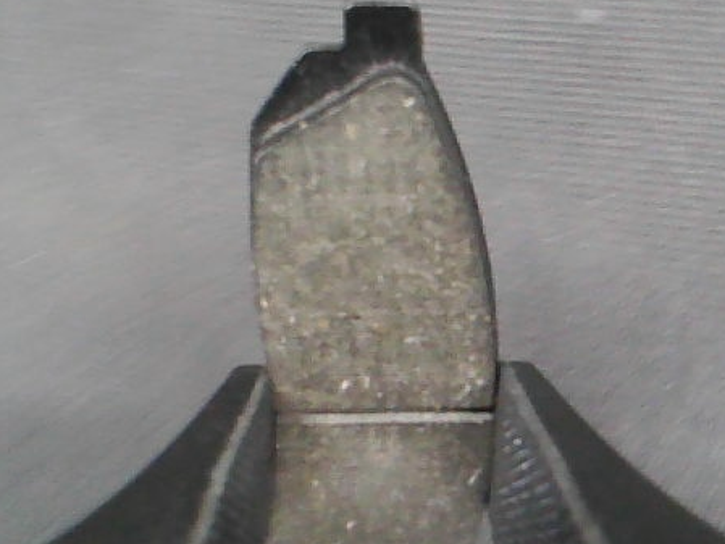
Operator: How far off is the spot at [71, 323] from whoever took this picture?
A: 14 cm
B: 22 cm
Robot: B
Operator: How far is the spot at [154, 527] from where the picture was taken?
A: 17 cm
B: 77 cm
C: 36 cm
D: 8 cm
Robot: D
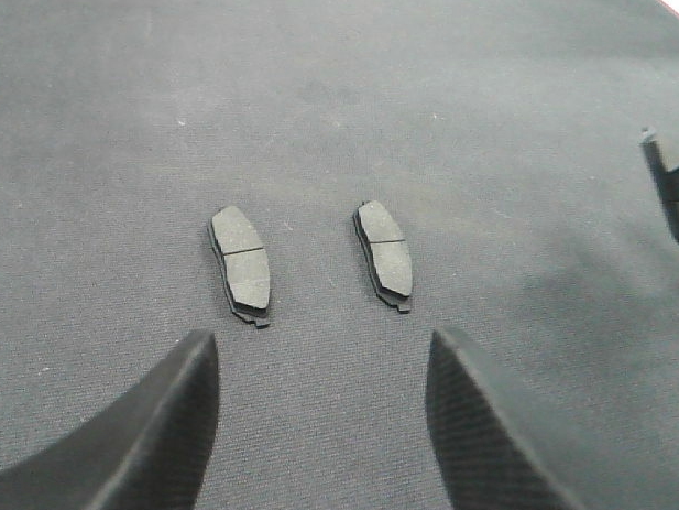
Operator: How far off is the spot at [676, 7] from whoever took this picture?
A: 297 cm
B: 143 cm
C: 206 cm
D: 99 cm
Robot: D
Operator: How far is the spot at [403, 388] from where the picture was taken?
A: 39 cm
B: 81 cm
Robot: A
